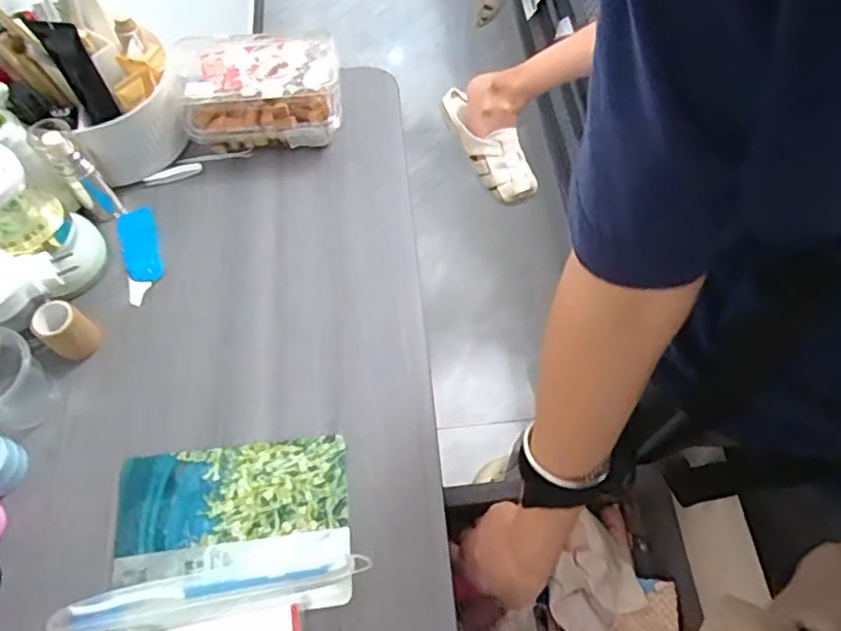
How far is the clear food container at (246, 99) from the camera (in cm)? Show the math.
Edges: (181, 92), (341, 92)
Actual size ≈ 16.0 cm
Apparent size = 341 - 181 = 160 px
Focal length ≈ 630 px
Distance from the camera = focal length × actual size / apparent size = 630 × 16.0 / 160 = 63.0 cm
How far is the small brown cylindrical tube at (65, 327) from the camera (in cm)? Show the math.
Edges: (38, 307), (92, 355)
Actual size ≈ 5.9 cm
Apparent size = √((92 - 38)² + (355 - 307)²) = 72 px
Distance from the camera = focal length × actual size / apparent size = 630 × 5.9 / 72 = 51.6 cm
